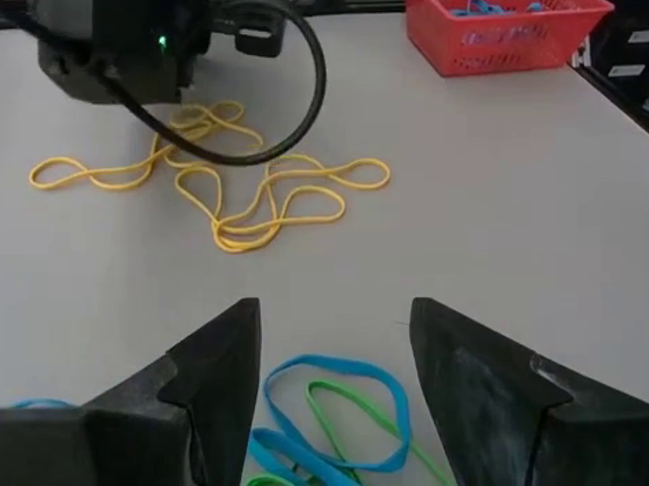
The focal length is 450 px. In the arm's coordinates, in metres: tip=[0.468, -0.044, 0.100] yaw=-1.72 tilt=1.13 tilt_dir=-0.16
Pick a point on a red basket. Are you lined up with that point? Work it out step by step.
Red basket: pixel (516, 40)
Spot straight below the gripper: (315, 456)
Offset right in the image ≈ 0.181 m
Offset up in the image ≈ 0.330 m
Image right, in the arm's axes = (cos(yaw), sin(yaw)) = (cos(-1.72), sin(-1.72)) = (-0.149, -0.989)
Image up, in the arm's axes = (-sin(yaw), cos(yaw)) = (0.989, -0.149)
Move = offset right · image right + offset up · image up = 0.181 · (-0.149, -0.989) + 0.330 · (0.989, -0.149) = (0.299, -0.228) m
Goal = tip + move = (0.468, -0.044) + (0.299, -0.228) = (0.767, -0.272) m
Distance to move = √(0.299² + (-0.228)²) = 0.376 m
Lined up (within 0.02 m)? 0.376 ≥ 0.02, so no
